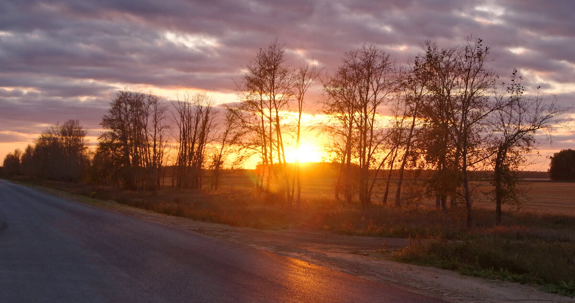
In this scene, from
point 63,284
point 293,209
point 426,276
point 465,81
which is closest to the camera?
point 63,284

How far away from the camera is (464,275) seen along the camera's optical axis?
10.1 meters

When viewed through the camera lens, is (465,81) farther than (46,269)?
Yes

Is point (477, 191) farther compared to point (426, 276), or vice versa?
point (477, 191)

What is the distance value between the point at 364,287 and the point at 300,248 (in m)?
5.93

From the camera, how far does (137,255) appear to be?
11219 millimetres

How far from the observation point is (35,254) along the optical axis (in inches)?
448

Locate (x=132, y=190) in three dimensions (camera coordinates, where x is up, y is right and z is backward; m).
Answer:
(-5.75, -23.03, -63.28)

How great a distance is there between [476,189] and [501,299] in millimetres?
17932

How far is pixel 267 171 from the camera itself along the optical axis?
138ft

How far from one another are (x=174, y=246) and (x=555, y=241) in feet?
51.8

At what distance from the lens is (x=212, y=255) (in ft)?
37.6

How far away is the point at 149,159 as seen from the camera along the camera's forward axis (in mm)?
65000

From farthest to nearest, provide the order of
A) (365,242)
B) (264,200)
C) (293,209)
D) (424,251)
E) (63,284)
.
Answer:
(264,200) → (293,209) → (365,242) → (424,251) → (63,284)

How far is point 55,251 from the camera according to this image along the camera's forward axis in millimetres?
11695

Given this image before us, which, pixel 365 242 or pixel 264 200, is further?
pixel 264 200

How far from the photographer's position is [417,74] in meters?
27.5

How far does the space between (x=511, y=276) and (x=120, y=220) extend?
56.7 ft

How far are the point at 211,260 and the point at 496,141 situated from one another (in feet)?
66.1

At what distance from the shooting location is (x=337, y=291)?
788 centimetres

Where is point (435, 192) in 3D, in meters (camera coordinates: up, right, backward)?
(-2.38, 8.62, -24.69)

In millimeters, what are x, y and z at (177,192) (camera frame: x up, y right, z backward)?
(-5488, -14796, -56875)

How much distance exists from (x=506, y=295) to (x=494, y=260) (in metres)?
3.05
